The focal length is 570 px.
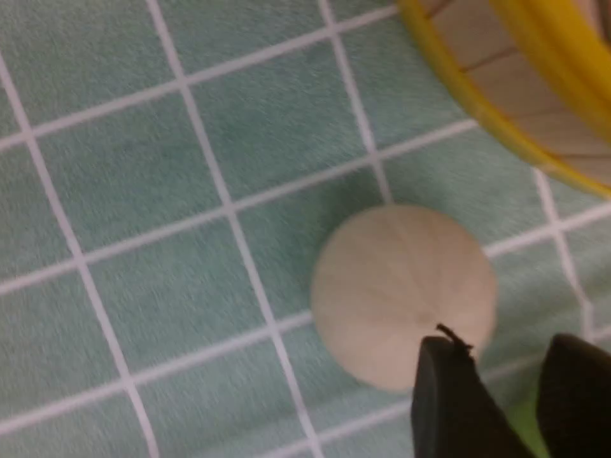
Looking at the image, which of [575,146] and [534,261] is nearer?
[575,146]

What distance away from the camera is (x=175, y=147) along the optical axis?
0.542 feet

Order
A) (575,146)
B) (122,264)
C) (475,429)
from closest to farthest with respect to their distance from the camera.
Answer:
1. (475,429)
2. (575,146)
3. (122,264)

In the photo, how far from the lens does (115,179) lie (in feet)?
0.538

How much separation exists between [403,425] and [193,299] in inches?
3.00

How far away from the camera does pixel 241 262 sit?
170mm

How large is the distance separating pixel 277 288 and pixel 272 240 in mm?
15

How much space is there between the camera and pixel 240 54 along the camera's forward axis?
6.51 inches

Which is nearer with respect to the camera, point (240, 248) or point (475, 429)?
point (475, 429)

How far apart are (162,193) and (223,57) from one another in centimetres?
4.3

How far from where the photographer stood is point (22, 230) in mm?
162

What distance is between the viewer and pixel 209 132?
0.166 m

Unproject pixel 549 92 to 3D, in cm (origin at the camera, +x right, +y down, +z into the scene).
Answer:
(5.3, -3.0, 12.9)

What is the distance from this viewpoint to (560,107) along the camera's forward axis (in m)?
0.130

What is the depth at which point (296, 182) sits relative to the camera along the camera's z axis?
0.170 meters

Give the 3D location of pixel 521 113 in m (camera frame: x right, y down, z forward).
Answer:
(0.055, -0.030, 0.151)

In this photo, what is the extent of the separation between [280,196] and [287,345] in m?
0.045

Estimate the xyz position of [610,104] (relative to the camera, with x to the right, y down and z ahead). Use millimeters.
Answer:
(60, -25, 118)

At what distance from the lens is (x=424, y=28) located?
159 mm

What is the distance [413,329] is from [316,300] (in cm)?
3.0

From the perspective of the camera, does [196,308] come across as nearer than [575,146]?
No

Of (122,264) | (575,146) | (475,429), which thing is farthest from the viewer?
(122,264)

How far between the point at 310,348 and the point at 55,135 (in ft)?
0.319
